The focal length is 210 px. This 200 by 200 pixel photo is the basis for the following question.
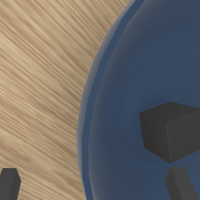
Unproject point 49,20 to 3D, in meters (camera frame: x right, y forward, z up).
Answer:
(-0.031, 0.132, 0.048)

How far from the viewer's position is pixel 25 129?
13.6cm

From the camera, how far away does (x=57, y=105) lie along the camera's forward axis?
142 mm

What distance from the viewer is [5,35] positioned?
12.3 centimetres

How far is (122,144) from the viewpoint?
0.16 m

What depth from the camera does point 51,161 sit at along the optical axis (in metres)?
0.15

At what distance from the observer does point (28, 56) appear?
0.426 feet

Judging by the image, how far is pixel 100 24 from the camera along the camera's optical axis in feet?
0.48

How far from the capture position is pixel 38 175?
145 mm

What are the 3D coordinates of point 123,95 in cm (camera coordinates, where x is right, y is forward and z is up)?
(1.7, 15.7, 0.3)

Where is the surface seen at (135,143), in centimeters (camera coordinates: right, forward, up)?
(2.8, 17.1, -3.5)

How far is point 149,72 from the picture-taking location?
0.540 ft
